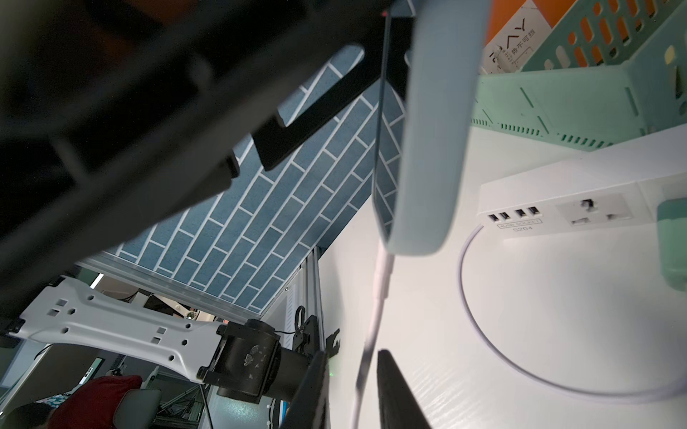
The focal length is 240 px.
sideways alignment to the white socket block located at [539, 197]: right: 5.8 inches
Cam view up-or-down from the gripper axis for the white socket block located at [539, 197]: up
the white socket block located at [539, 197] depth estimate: 7.3 inches
